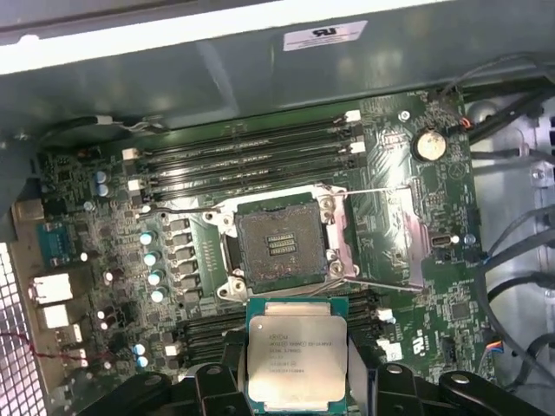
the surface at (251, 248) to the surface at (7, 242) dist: 15.2 cm
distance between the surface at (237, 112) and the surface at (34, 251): 16.5 cm
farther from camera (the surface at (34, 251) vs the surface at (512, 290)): The surface at (512, 290)
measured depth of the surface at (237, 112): 22.8 cm
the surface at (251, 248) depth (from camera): 24.5 cm
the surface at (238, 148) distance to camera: 24.1 cm
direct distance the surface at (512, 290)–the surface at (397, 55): 21.3 cm
